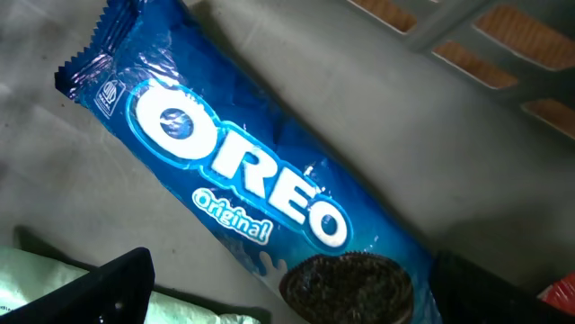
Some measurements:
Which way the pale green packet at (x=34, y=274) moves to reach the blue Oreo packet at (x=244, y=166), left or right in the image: right.
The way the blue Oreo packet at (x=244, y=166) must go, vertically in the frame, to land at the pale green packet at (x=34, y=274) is down.
